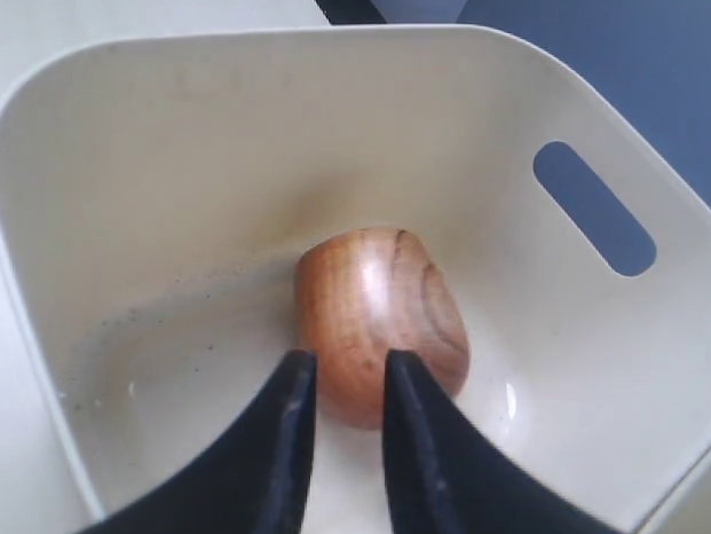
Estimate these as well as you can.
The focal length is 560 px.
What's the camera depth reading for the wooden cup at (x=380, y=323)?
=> 0.258 m.
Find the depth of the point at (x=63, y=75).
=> 0.164 m.
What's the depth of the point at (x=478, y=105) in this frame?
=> 0.319 m.
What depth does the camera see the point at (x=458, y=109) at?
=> 0.316 m.
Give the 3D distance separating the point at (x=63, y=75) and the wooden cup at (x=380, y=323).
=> 0.158 m.
